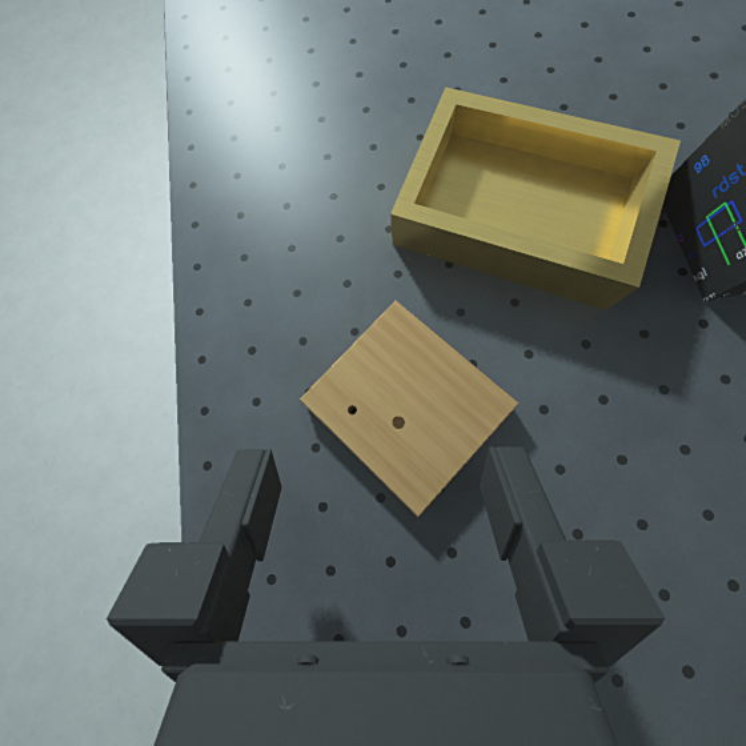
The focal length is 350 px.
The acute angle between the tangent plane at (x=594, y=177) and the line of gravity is 90 deg.
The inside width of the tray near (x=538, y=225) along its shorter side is 0.06 metres.
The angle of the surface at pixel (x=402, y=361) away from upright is 90 deg.
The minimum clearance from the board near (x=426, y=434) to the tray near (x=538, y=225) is 0.03 metres.
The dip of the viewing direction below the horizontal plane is 77 deg.
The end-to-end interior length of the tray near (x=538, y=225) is 0.10 metres.
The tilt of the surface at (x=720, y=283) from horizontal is 90 deg.
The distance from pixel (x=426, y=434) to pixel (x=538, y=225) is 0.12 metres.
